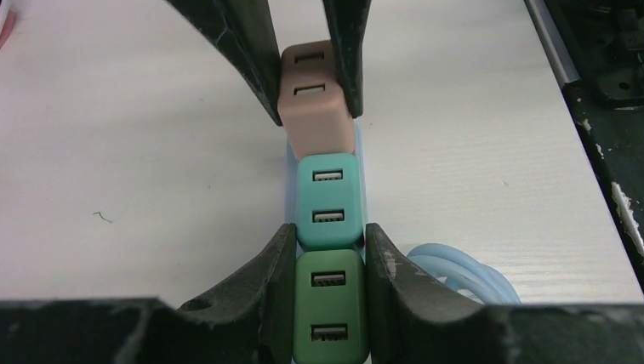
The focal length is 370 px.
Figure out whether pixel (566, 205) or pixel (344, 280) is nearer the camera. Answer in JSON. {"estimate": "pixel (344, 280)"}
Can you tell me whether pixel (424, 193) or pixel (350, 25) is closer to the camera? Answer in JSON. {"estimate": "pixel (350, 25)"}
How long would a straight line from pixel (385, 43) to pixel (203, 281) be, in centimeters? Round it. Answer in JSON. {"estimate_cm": 21}
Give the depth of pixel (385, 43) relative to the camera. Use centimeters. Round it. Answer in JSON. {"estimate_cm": 28}
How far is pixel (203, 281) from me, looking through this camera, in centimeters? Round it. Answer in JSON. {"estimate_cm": 21}
